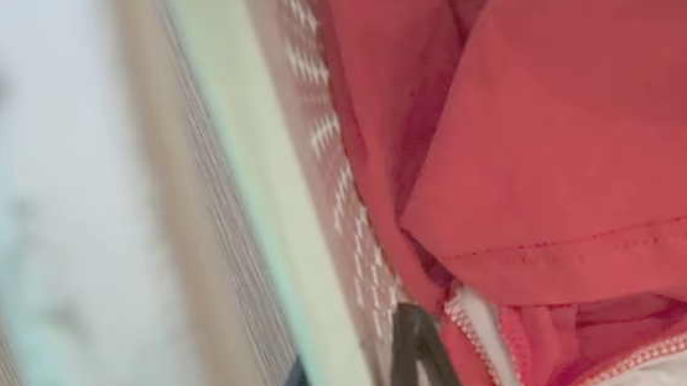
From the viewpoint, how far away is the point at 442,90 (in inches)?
5.83

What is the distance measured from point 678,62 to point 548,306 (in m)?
0.06

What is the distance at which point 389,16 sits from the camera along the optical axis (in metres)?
0.14

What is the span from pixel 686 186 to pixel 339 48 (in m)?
0.08

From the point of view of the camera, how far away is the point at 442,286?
0.15m

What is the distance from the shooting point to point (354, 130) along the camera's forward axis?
146mm

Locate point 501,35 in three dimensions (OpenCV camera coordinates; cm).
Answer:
(3.0, -3.0, 11.7)

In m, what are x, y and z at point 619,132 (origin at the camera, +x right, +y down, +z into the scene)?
(0.057, -0.013, 0.122)

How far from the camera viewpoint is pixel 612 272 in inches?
5.17

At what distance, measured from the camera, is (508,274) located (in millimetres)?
138

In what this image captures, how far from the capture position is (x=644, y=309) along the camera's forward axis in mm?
147

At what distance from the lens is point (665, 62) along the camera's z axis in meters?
0.11

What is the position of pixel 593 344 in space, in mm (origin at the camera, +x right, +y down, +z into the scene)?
(64, 39, 148)

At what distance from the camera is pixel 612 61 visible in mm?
113

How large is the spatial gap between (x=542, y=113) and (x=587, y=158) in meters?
0.01
